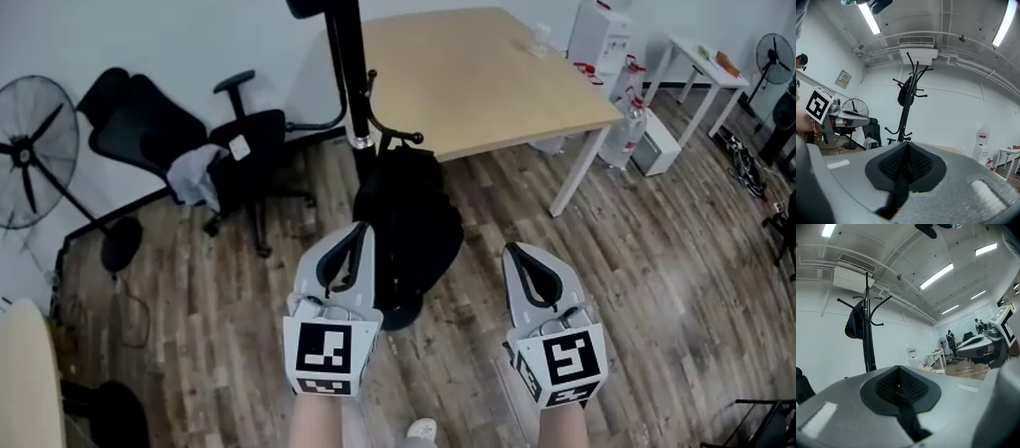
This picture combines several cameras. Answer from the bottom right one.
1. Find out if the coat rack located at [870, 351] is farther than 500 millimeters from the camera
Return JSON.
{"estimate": false}
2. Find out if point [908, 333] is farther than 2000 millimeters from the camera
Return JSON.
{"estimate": true}
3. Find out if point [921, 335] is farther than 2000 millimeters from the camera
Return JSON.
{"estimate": true}
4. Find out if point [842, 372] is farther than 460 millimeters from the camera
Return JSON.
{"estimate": true}
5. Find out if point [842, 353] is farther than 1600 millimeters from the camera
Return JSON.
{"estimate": false}
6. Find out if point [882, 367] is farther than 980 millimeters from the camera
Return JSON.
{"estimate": true}
